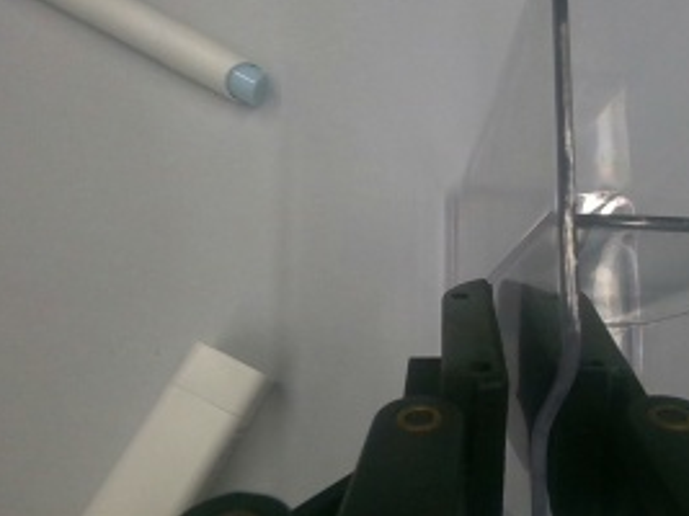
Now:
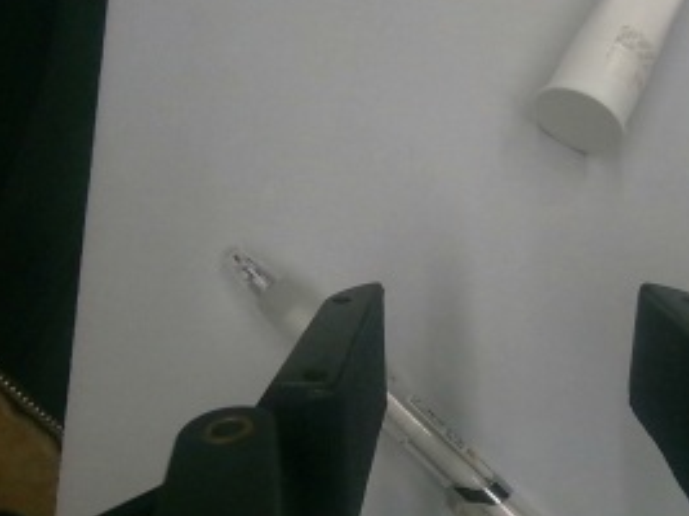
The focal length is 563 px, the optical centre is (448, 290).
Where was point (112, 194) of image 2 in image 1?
out of view
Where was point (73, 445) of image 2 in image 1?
out of view
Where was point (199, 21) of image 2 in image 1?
out of view
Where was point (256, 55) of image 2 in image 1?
out of view
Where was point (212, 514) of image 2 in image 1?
on the gripper
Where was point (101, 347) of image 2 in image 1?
out of view
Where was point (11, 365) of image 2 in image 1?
out of view
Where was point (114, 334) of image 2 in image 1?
out of view
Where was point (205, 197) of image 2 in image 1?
out of view
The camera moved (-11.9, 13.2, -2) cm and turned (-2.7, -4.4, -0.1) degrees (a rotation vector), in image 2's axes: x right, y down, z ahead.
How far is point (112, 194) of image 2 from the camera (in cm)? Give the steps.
Match in image 1: out of view, so can't triangulate
Depth by eye ≈ 14.9 cm
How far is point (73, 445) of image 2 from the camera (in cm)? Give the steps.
Match in image 1: out of view, so can't triangulate
Depth by eye ≈ 14.0 cm
